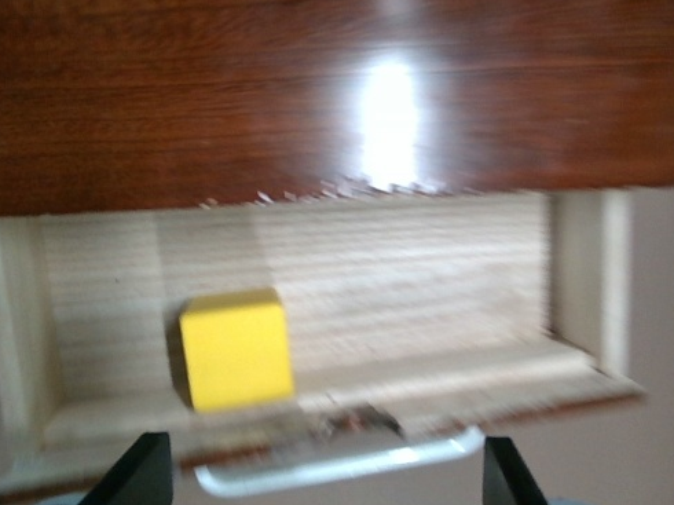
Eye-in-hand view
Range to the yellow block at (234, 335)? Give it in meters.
0.259 metres

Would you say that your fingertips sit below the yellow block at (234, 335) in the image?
yes

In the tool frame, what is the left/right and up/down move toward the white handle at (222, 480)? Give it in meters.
0.065 metres left, 0.072 metres down

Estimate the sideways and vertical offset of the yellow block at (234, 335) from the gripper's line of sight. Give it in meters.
0.053 metres left, 0.010 metres up

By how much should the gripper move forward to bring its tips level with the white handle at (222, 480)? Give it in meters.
0.108 metres

